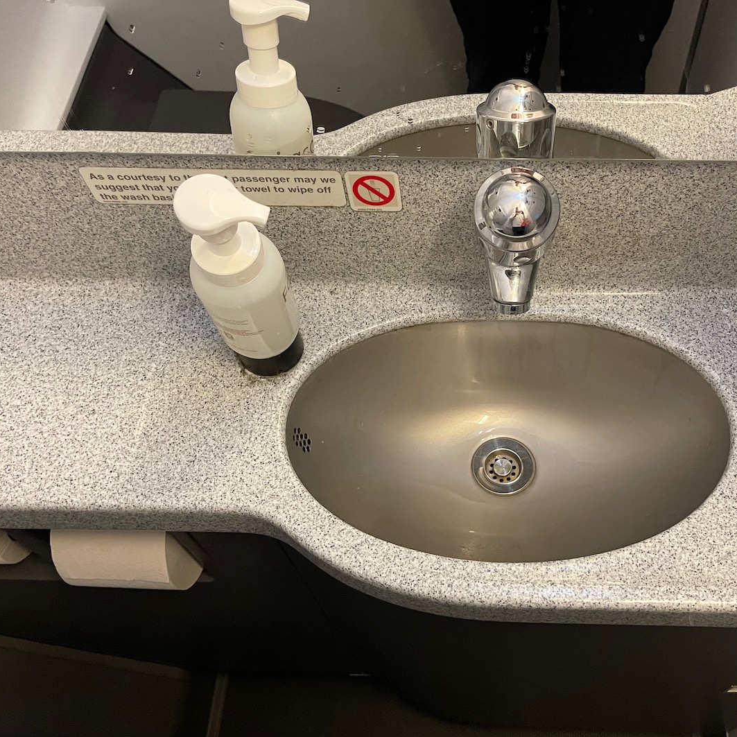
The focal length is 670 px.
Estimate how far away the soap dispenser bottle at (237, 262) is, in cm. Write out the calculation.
Edges: (210, 173), (266, 376)
True span ~ 17.6 cm
Span in pixels = sqrt((266 - 210)**2 + (376 - 173)**2) = 211 px
Distance = focal length * true span / span in pixels = 670 * 17.6 / 211 = 55.9 cm
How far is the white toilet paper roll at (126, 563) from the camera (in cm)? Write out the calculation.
Edges: (52, 559), (201, 565)
True span ~ 14.6 cm
Span in pixels = sqrt((201 - 52)**2 + (565 - 559)**2) = 149 px
Distance = focal length * true span / span in pixels = 670 * 14.6 / 149 = 65.7 cm
